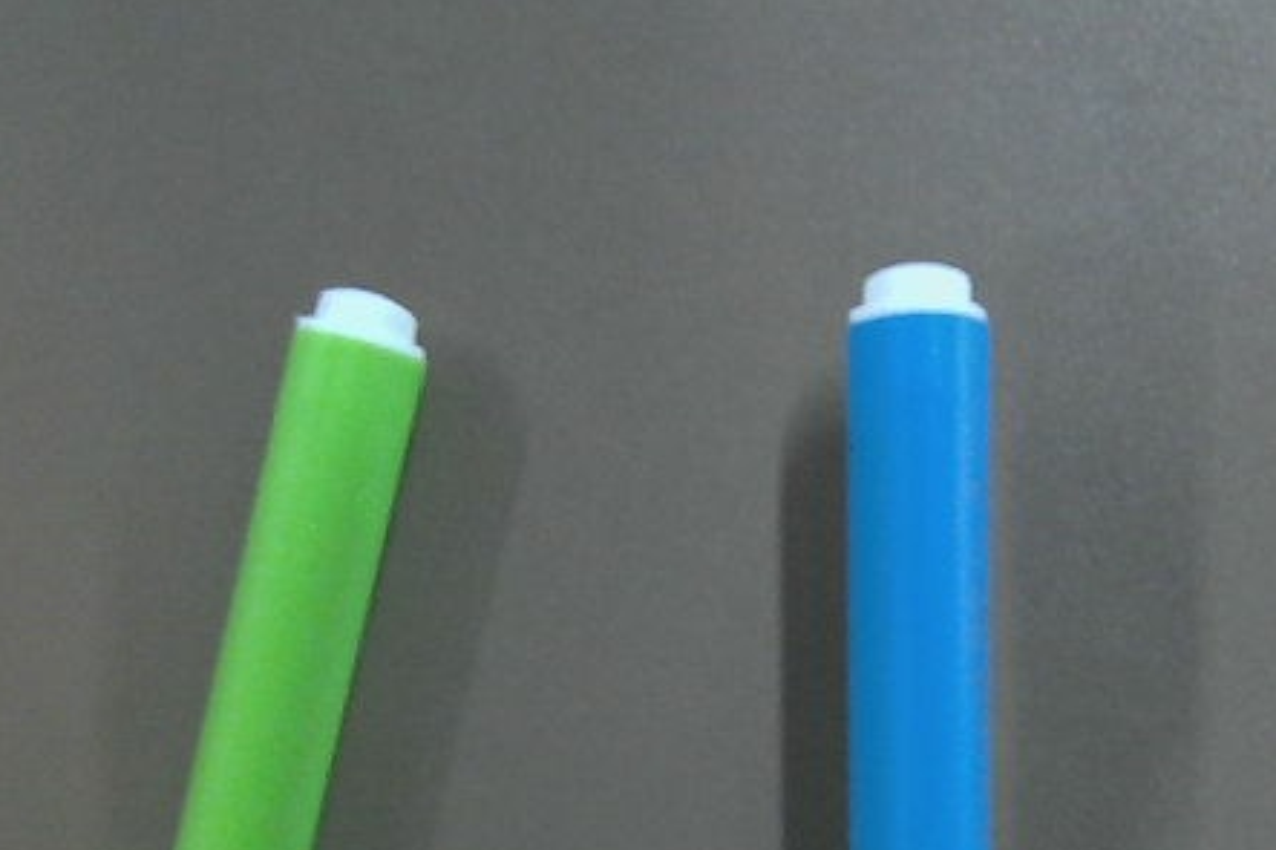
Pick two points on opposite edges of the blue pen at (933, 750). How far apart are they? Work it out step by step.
Real size ≈ 1.5 cm
Edges: (852, 750), (990, 750)
Size in the image = 990 - 852 = 138 px
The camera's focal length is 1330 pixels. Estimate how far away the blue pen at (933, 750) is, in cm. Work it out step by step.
Distance = focal length * real size / size in the image = 1330 * 1.5 / 138 = 14.5 cm
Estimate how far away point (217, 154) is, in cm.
17.3
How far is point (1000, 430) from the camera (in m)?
0.172
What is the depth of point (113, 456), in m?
0.172
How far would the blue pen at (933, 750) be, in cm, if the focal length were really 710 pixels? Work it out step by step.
Distance = focal length * real size / size in the image = 710 * 1.5 / 138 = 7.7 cm
